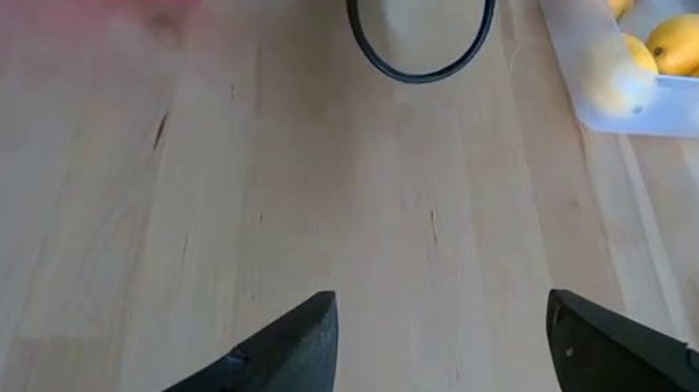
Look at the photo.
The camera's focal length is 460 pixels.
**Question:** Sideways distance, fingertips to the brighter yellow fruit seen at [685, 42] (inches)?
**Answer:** Approximately 8 in right.

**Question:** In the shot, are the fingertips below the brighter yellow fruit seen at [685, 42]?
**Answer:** Yes.

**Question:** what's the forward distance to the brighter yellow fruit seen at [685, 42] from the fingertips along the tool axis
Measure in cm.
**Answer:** Around 29 cm forward.

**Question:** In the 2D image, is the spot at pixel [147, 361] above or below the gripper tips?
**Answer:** In the 2D image, the spot at pixel [147, 361] is below the gripper tips.

